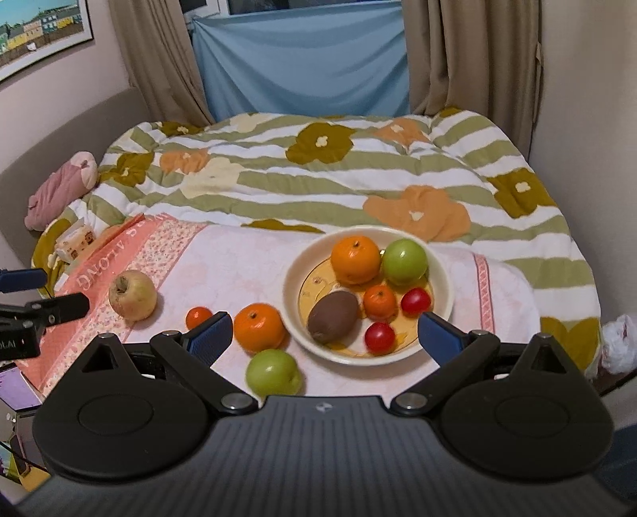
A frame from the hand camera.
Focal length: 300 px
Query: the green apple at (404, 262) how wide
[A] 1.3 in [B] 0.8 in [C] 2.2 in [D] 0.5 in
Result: C
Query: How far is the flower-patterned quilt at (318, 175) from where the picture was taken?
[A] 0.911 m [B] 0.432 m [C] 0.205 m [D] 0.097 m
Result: A
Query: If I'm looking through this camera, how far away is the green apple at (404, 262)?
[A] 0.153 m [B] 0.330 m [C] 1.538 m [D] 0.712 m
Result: B
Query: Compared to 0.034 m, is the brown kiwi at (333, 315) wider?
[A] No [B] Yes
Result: B
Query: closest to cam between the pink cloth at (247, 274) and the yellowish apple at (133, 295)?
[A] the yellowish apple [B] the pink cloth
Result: A
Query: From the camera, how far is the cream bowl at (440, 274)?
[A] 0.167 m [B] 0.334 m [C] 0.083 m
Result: B
